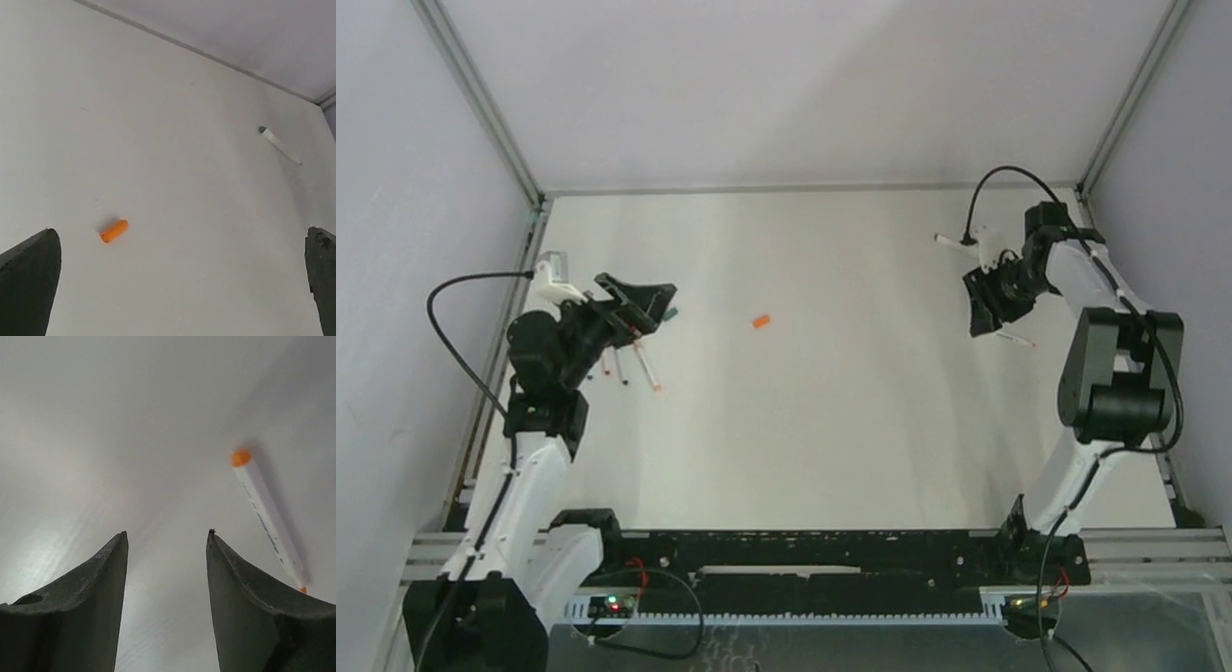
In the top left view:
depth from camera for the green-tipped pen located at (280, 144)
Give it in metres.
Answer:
The green-tipped pen located at (280, 144) is at a depth of 0.731 metres.
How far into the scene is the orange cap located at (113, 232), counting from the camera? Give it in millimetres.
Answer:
The distance between the lens and the orange cap located at (113, 232) is 412 millimetres.
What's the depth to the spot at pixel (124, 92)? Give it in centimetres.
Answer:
The spot at pixel (124, 92) appears at a camera distance of 53.5 centimetres.
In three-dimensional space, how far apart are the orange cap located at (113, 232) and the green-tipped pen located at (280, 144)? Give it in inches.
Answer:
The orange cap located at (113, 232) and the green-tipped pen located at (280, 144) sit about 16.6 inches from each other.
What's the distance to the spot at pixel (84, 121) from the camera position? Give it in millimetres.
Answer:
The spot at pixel (84, 121) has a depth from the camera of 469 millimetres.
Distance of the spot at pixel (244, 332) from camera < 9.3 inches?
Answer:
No.
